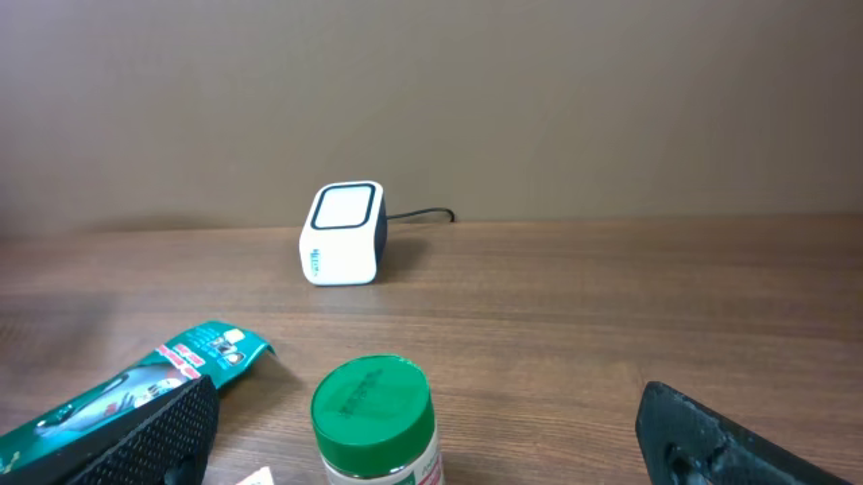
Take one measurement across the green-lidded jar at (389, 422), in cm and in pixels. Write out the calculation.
True size ≈ 6.0 cm
Edges: (316, 432), (434, 416)
Size in the image = √((434 - 316)² + (432 - 416)²) = 119 px
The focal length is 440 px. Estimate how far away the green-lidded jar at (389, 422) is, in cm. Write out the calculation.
Distance from the camera = focal length · true size / size in the image = 440 · 6.0 / 119 = 22.2 cm
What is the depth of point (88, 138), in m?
0.706
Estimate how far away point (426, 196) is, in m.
0.636
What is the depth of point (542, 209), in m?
0.610
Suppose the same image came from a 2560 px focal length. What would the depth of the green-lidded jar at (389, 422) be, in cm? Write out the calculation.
Distance from the camera = focal length · true size / size in the image = 2560 · 6.0 / 119 = 129.1 cm
